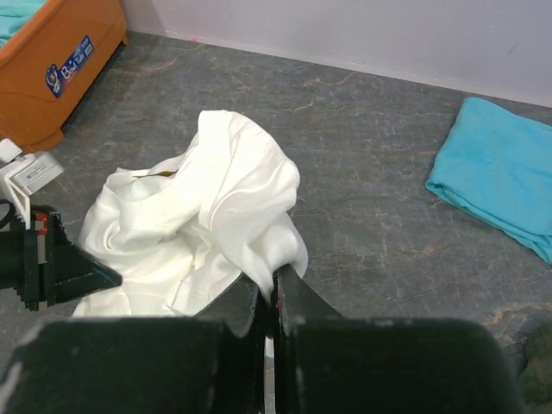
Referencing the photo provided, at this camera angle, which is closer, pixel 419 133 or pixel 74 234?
pixel 74 234

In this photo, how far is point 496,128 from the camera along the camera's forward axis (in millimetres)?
529

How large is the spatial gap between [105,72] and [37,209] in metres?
0.39

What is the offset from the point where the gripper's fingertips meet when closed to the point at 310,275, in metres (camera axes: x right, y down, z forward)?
(0.049, 0.069, 0.298)

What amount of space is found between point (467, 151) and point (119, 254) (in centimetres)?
50.6

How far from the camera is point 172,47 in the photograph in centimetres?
66.3

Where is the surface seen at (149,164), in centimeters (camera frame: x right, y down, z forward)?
(-19.7, -6.9, 53.0)

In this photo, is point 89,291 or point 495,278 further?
point 495,278

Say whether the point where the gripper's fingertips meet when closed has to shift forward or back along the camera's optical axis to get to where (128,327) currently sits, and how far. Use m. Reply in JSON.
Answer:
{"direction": "back", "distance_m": 0.115}

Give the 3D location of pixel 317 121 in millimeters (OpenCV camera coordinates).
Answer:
(73, -147, 573)

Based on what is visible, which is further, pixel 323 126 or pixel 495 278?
pixel 323 126

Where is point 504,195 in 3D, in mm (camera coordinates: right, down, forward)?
(334, -18, 483)

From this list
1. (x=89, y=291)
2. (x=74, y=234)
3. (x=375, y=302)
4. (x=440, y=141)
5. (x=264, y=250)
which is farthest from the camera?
(x=440, y=141)

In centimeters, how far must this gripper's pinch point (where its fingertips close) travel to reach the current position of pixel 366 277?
32.9

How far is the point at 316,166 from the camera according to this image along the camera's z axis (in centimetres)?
52.9

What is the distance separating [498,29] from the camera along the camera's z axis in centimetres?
52.2

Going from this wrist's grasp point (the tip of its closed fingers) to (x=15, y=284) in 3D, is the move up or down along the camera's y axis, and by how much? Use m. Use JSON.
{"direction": "down", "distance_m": 0.053}

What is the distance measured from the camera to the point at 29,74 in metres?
0.45

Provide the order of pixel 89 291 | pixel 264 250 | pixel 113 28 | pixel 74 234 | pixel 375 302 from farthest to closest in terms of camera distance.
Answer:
pixel 113 28 > pixel 74 234 > pixel 375 302 > pixel 89 291 > pixel 264 250

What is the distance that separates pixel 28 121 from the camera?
48.3 cm

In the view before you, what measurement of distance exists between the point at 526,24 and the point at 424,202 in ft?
1.03

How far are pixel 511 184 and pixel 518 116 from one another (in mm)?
135

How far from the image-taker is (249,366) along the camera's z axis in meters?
0.05

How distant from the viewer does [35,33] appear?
438mm

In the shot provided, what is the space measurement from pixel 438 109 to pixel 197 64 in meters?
0.45

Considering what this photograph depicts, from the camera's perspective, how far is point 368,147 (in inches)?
21.52

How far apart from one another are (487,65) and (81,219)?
70.2cm
